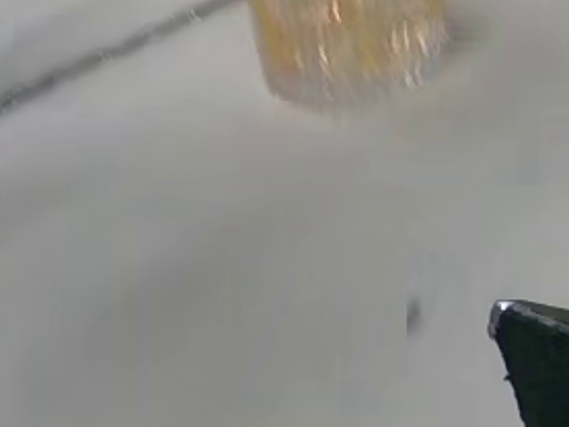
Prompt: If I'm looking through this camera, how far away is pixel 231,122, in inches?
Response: Approximately 12.5 in

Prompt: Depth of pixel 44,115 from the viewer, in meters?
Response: Approximately 0.341 m

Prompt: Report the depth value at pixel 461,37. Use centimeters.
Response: Approximately 33.8 cm

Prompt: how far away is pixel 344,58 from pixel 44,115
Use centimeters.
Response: Approximately 13.6 cm

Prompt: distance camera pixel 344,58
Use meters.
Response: Approximately 0.283 m

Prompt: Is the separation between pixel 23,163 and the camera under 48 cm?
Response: Yep

